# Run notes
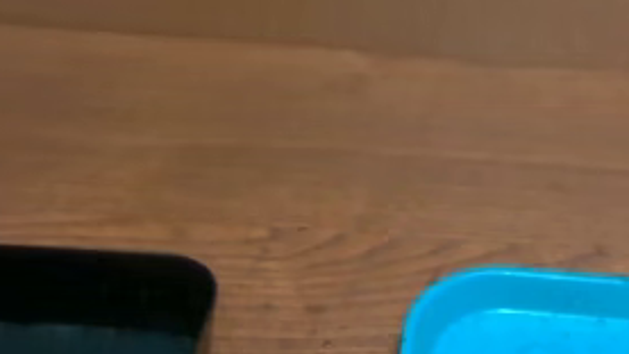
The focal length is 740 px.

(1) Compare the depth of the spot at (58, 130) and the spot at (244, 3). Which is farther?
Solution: That would be the spot at (244, 3).
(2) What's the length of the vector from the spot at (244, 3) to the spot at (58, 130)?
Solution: Approximately 19.2 centimeters.
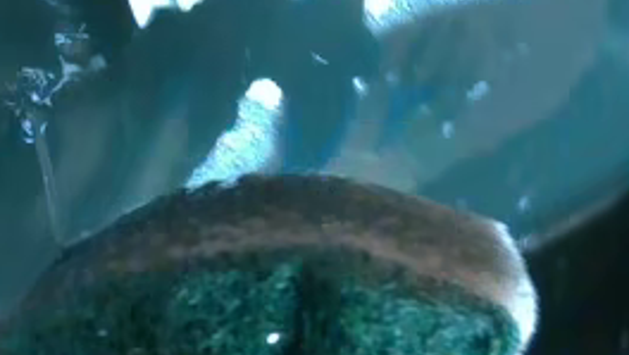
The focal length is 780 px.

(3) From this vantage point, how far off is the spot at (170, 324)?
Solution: Estimated at 6.9 centimeters.
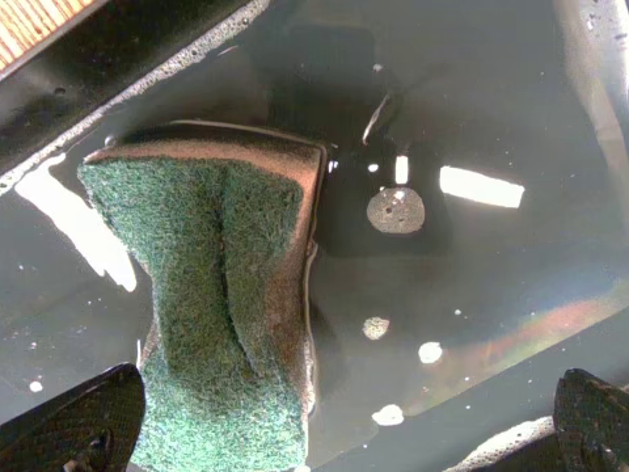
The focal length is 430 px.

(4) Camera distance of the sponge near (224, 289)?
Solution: Around 10.5 centimeters.
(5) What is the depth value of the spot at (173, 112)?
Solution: Looks like 11.4 centimeters.
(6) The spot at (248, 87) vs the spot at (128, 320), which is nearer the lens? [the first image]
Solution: The spot at (128, 320), by the look of it.
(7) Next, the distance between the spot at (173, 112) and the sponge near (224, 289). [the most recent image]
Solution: I'd say 4.8 centimeters.
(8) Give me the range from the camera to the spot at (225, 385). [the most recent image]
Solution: That's 10.9 centimeters.
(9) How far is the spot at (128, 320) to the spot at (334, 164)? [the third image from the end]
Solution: About 17.3 centimeters apart.
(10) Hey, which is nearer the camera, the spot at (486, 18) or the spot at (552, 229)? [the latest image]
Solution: Closer: the spot at (486, 18)
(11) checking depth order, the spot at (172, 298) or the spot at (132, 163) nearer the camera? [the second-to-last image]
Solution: Looks like the spot at (172, 298).
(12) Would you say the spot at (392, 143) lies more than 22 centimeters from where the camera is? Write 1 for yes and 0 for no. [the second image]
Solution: 0
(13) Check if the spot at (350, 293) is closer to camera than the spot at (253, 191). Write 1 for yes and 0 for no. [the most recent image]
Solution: 0
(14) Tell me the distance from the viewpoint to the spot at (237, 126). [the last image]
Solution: 11.5 centimeters.
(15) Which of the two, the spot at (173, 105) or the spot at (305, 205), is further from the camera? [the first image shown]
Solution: Looks like the spot at (173, 105).
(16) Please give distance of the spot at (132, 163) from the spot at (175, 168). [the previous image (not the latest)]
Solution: Looks like 0.8 centimeters.
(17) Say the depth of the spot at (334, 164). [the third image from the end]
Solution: 46.8 centimeters from the camera.
